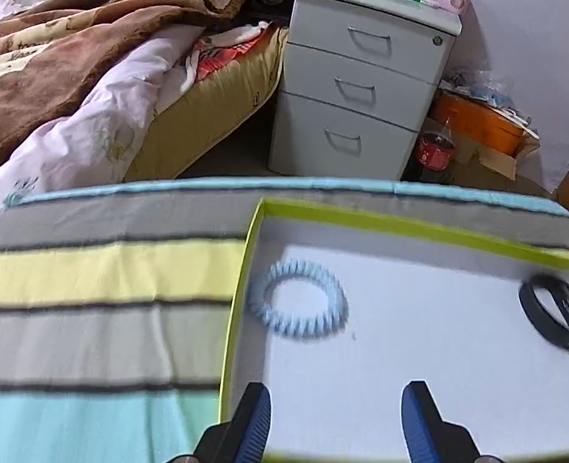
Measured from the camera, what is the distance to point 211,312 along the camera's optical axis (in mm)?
211

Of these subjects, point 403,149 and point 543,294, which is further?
point 403,149

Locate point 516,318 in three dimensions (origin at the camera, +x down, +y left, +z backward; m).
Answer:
(0.058, -0.165, -0.232)

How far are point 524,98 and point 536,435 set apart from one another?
1.327 meters

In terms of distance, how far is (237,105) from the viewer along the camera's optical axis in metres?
0.850

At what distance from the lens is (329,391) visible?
7.19 inches

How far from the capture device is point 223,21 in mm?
840

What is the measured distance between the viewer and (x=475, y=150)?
1.070 metres

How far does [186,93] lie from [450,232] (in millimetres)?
609

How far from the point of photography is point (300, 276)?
0.236 meters

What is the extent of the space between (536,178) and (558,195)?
11.2cm

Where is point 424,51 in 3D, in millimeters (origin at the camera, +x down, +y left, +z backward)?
(-433, -306, -786)

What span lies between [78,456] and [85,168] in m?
0.379

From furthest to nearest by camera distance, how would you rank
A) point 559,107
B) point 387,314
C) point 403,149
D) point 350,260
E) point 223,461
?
point 559,107
point 403,149
point 350,260
point 387,314
point 223,461

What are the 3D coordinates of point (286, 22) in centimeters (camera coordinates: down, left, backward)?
(-56.5, 1.2, -92.7)

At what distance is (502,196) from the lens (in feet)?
1.145

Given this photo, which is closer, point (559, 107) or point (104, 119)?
point (104, 119)

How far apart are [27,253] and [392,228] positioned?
0.254 meters

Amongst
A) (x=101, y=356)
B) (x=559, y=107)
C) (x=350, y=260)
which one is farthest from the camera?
(x=559, y=107)

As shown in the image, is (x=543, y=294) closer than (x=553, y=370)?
No

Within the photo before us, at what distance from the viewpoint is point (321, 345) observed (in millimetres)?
202

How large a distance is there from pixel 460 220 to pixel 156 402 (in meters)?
0.270

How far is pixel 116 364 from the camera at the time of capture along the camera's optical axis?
18.1 cm
